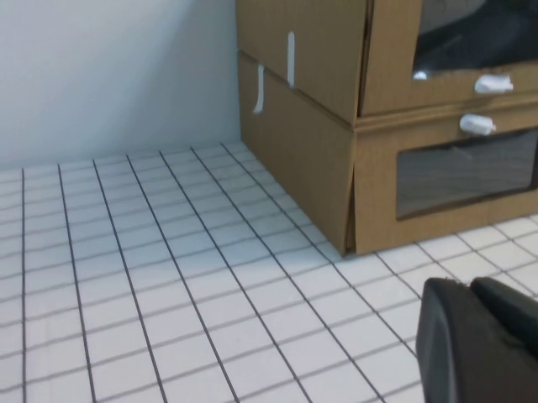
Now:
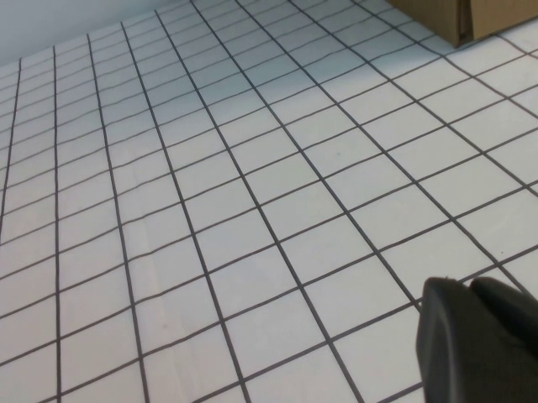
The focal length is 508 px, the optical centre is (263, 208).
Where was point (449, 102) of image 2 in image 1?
[331, 307]
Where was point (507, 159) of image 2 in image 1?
[368, 370]
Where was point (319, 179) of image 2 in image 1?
[217, 362]
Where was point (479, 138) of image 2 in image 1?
[350, 346]
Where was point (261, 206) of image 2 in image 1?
[162, 382]
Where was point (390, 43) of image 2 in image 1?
[293, 240]
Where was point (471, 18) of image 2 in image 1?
[355, 238]
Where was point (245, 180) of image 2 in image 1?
[152, 354]
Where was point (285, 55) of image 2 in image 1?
[205, 232]
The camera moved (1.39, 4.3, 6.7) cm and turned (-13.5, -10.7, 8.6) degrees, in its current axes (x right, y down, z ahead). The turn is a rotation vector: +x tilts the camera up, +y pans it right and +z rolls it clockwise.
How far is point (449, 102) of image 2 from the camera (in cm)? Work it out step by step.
Same point in image 1: (331, 307)
Lens distortion: small
With the camera's turn undone = (331, 307) rotated by (13.5, 10.7, -8.6) degrees = (435, 169)
Parallax in y = 169 - 102 = 67 px
Pixels from centre = 169 - 208 = -39 px
Depth = (focal length * move down - pixels from centre * move ahead) / parallax = (508 * 4.3 - (-39) * 6.7) / 67 = (2184.4 - (-261.3)) / 67 = 2445.7 / 67 = 36.5 cm
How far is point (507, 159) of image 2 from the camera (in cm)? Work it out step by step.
Same point in image 1: (368, 370)
Lens distortion: small
With the camera's turn undone = (368, 370) rotated by (13.5, 10.7, -8.6) degrees = (480, 226)
Parallax in y = 226 - 159 = 67 px
Pixels from centre = 226 - 208 = 18 px
Depth = (focal length * move down - pixels from centre * move ahead) / parallax = (508 * 4.3 - 18 * 6.7) / 67 = (2184.4 - 120.6) / 67 = 2063.8 / 67 = 30.8 cm
